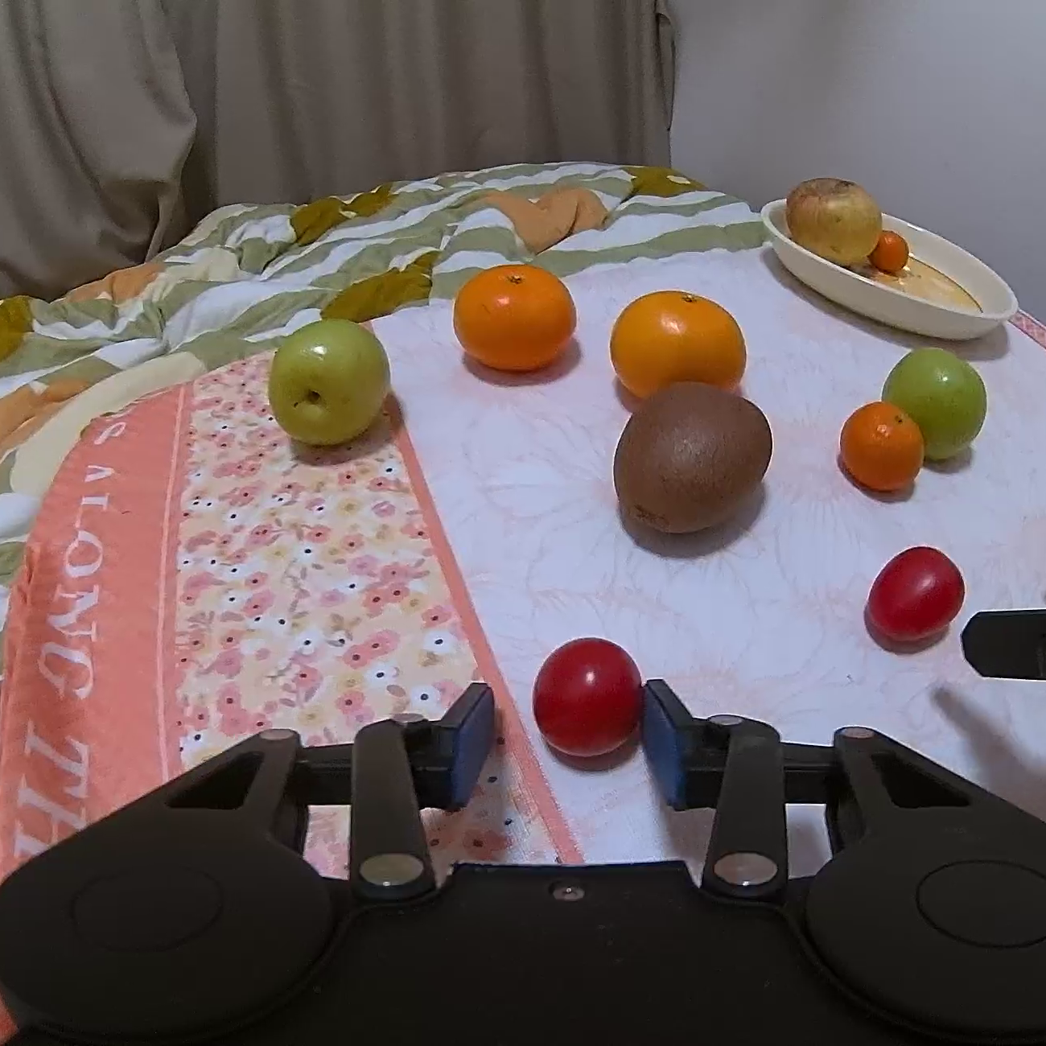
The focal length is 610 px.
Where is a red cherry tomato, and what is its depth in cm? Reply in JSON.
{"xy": [588, 709], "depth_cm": 13.9}
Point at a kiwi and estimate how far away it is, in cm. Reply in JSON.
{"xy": [693, 457], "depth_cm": 19.2}
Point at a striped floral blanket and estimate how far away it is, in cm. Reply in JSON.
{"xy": [377, 242], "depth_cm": 80.5}
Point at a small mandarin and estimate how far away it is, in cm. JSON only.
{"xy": [882, 445], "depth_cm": 21.3}
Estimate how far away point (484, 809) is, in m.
0.15
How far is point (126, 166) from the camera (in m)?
0.73
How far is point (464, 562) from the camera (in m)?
0.20
